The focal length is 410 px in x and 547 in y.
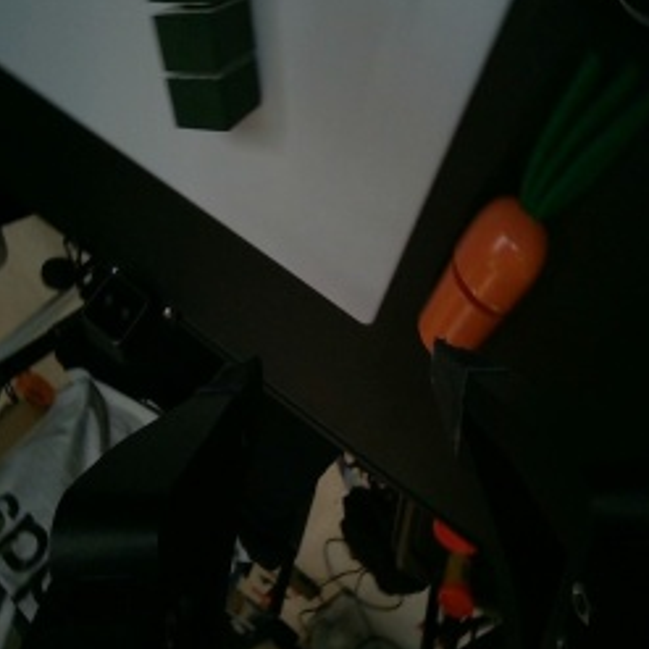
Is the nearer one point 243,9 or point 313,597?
point 243,9

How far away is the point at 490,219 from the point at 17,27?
1.057 ft

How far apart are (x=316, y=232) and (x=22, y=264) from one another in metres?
1.75

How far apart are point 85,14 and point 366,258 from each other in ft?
0.68

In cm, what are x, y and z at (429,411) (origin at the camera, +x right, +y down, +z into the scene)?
(7.1, 4.4, 27.9)

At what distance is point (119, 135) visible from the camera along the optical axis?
284mm

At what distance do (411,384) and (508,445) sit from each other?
0.577 ft

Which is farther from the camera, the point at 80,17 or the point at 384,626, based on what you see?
the point at 384,626

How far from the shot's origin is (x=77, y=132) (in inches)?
11.88

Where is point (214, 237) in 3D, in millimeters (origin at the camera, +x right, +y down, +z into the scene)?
(-76, -45, 286)

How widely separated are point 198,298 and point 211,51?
163 millimetres

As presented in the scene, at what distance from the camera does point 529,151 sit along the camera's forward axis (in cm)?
18.2

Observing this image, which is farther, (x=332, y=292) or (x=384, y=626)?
(x=384, y=626)

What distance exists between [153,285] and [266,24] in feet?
0.65

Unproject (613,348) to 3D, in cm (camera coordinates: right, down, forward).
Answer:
(14.9, 0.9, 20.9)

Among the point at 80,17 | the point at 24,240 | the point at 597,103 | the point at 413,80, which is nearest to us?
the point at 597,103

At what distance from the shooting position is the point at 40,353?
825mm

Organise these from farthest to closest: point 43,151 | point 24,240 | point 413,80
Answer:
point 24,240, point 43,151, point 413,80

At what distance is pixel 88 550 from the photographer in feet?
0.23

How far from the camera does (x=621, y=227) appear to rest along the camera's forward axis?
0.18 metres

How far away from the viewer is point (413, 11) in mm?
177

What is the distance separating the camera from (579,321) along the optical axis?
20.9cm

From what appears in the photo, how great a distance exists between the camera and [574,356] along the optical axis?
0.711 feet
